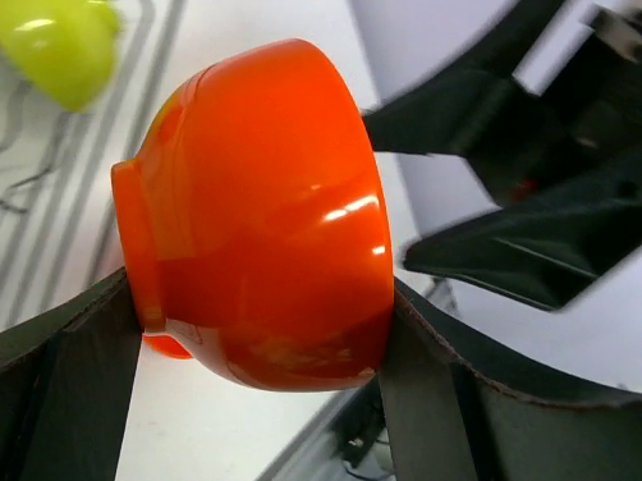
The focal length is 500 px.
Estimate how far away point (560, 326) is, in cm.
79.5
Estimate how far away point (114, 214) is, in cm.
42.7
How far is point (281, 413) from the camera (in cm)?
54.3
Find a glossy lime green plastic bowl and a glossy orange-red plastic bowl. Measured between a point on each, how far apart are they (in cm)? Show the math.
Glossy lime green plastic bowl: at (37, 4), depth ≈ 28.6 cm
Glossy orange-red plastic bowl: at (251, 210), depth ≈ 11.3 cm
Gap across the image ≈ 18.1 cm
Depth gap = 28.6 - 11.3 = 17.3 cm
Distance = √(gap across the image² + depth gap²) = √(18.1² + 17.3²) = 25.0 cm
